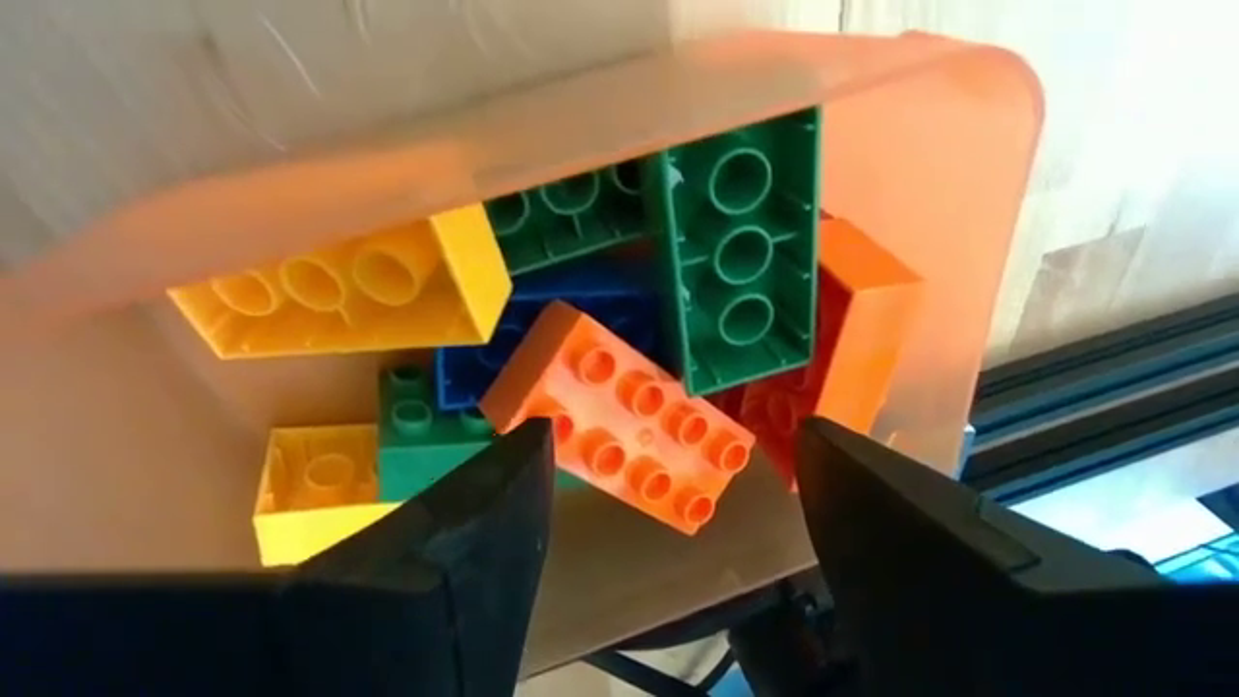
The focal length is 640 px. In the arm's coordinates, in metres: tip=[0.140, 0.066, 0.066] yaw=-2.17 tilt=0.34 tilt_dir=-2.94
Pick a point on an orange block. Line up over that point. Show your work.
Orange block: pixel (647, 442)
Going straight down, the gripper lands at: (625, 342)
Error right in the picture ≈ 0.005 m
Error up in the picture ≈ -0.025 m
Picture right, in the arm's axes = (cos(yaw), sin(yaw)) = (cos(-2.17), sin(-2.17)) = (-0.564, -0.826)
Picture up, in the arm's axes = (-sin(yaw), cos(yaw)) = (0.826, -0.564)
Move = error right · picture right + error up · picture up = 0.005 · (-0.564, -0.826) + (-0.025) · (0.826, -0.564) = (-0.023, 0.010) m
Goal = tip + move = (0.140, 0.066) + (-0.023, 0.010) = (0.117, 0.076) m
Length of the move = √((-0.023)² + 0.010²) = 0.025 m
Lined up to begin with (within 0.02 m)? 0.025 ≥ 0.02, so no
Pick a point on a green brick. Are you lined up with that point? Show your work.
Green brick: pixel (432, 438)
Going straight down, the gripper lands at: (625, 342)
Error right in the picture ≈ -0.044 m
Error up in the picture ≈ -0.025 m
Picture right, in the arm's axes = (cos(yaw), sin(yaw)) = (cos(-2.17), sin(-2.17)) = (-0.564, -0.826)
Picture up, in the arm's axes = (-sin(yaw), cos(yaw)) = (0.826, -0.564)
Move = error right · picture right + error up · picture up = -0.044 · (-0.564, -0.826) + (-0.025) · (0.826, -0.564) = (0.004, 0.050) m
Goal = tip + move = (0.140, 0.066) + (0.004, 0.050) = (0.144, 0.116) m
Length of the move = √(0.004² + 0.050²) = 0.050 m
Lined up (within 0.02 m)? 0.050 ≥ 0.02, so no
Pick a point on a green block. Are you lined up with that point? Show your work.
Green block: pixel (732, 184)
Going straight down, the gripper lands at: (625, 342)
Error right in the picture ≈ 0.022 m
Error up in the picture ≈ 0.033 m
Picture right, in the arm's axes = (cos(yaw), sin(yaw)) = (cos(-2.17), sin(-2.17)) = (-0.564, -0.826)
Picture up, in the arm's axes = (-sin(yaw), cos(yaw)) = (0.826, -0.564)
Move = error right · picture right + error up · picture up = 0.022 · (-0.564, -0.826) + 0.033 · (0.826, -0.564) = (0.015, -0.037) m
Goal = tip + move = (0.140, 0.066) + (0.015, -0.037) = (0.155, 0.029) m
Length of the move = √(0.015² + (-0.037)²) = 0.040 m
Lined up (within 0.02 m)? 0.040 ≥ 0.02, so no
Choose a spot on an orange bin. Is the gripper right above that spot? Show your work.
Orange bin: pixel (140, 419)
Going straight down, the gripper lands at: (625, 342)
Error right in the picture ≈ -0.118 m
Error up in the picture ≈ -0.027 m
Picture right, in the arm's axes = (cos(yaw), sin(yaw)) = (cos(-2.17), sin(-2.17)) = (-0.564, -0.826)
Picture up, in the arm's axes = (-sin(yaw), cos(yaw)) = (0.826, -0.564)
Move = error right · picture right + error up · picture up = -0.118 · (-0.564, -0.826) + (-0.027) · (0.826, -0.564) = (0.044, 0.113) m
Goal = tip + move = (0.140, 0.066) + (0.044, 0.113) = (0.184, 0.179) m
Length of the move = √(0.044² + 0.113²) = 0.121 m
Lined up (within 0.02 m)? 0.121 ≥ 0.02, so no
